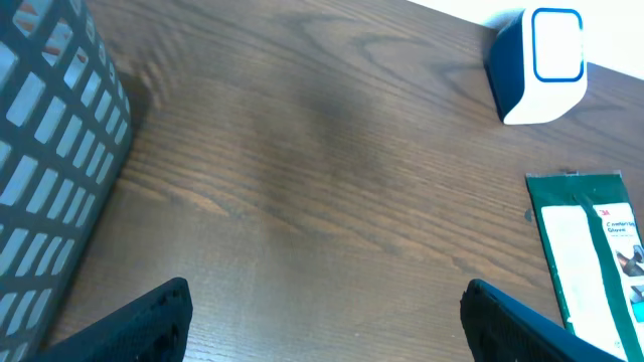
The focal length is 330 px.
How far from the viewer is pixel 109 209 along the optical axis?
12.02 inches

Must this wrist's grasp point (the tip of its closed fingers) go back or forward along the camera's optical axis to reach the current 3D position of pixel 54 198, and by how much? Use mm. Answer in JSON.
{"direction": "forward", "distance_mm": 110}

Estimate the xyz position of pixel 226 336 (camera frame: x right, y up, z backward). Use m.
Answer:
(-0.088, -0.140, -0.293)

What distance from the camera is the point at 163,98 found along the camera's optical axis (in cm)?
34.8

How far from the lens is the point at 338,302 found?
1.053ft

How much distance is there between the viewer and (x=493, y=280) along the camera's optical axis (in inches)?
14.10

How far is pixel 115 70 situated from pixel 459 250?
367mm

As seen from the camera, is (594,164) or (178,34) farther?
(594,164)

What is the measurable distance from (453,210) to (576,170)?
19.7 centimetres

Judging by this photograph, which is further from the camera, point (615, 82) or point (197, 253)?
point (615, 82)

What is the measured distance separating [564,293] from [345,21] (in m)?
0.42

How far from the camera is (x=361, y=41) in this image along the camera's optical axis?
422mm

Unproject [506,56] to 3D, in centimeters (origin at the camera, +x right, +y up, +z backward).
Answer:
(22.7, 15.5, -40.3)

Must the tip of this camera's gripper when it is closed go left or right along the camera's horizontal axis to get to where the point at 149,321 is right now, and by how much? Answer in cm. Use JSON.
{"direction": "left", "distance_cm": 4.0}

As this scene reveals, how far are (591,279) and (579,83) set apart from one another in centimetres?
22.7

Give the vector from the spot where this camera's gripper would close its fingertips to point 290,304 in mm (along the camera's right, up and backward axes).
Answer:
(-32, -84, -217)

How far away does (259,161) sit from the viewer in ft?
1.14

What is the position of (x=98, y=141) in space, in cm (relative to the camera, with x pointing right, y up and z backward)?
(-16.8, 3.0, -24.1)

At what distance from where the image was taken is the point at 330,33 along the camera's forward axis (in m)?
0.42

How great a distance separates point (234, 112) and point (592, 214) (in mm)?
440

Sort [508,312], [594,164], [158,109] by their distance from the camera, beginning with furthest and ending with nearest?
[594,164], [158,109], [508,312]

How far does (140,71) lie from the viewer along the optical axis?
1.156 ft

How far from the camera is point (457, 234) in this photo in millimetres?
367

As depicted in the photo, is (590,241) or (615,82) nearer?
(590,241)

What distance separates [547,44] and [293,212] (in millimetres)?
349

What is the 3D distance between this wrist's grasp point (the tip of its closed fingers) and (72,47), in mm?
202

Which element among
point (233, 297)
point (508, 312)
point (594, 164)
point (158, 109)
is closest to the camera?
point (508, 312)
